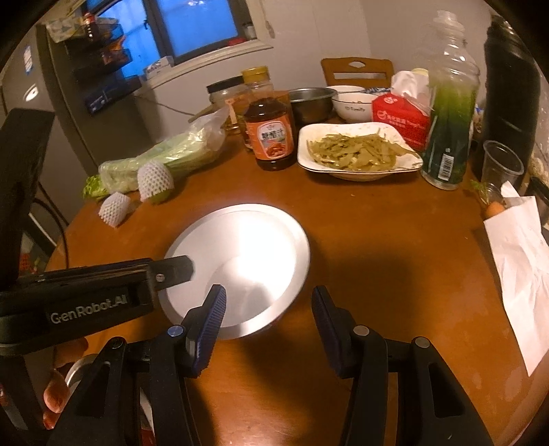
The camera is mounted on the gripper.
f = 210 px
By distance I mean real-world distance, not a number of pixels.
how far the spot at column 155, row 149 from the spot at column 254, row 319
Round it.
roughly 35cm

How far is it from the spot at column 262, row 266 over to the spot at column 243, row 402? Round it.
roughly 11cm

How far away does the spot at column 155, row 149 sit from the point where this was shot? Round it.
roughly 32cm

Is the spot at column 308, row 210 less than 30cm away from where the picture was taken? (yes/no)
yes

Looking at this photo, what's the depth of the spot at column 254, row 319? Round it.
roughly 10cm

What's the camera depth reading for the spot at column 262, row 266? Round it.
roughly 16cm

How far back from the lens is the spot at column 364, row 298? Round it.
roughly 15cm

Give me the depth of the spot at column 243, row 402. Round it.
roughly 11cm

